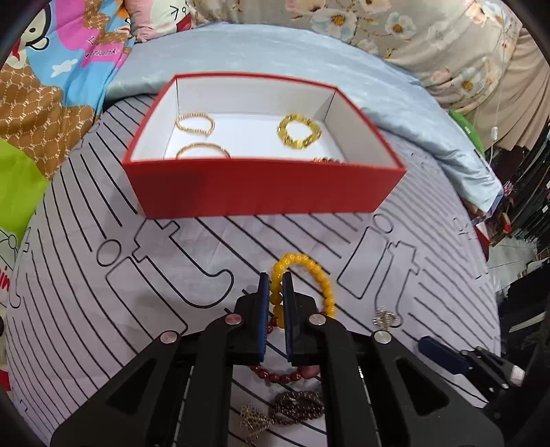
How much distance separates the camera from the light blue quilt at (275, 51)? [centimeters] 41.5 cm.
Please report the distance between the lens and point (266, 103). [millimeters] 261 mm.
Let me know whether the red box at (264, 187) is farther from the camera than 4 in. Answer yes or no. Yes.
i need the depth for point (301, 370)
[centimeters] 11.9 cm.
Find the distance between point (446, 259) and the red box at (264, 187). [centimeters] 23.9 cm.
